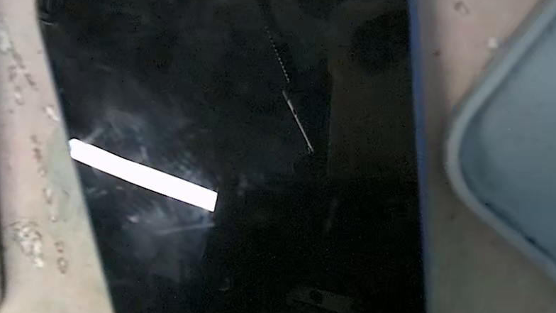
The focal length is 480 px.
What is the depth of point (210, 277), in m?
0.106
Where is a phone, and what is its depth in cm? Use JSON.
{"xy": [228, 32], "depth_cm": 9.0}
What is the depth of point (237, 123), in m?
0.095
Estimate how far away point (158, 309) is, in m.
0.111
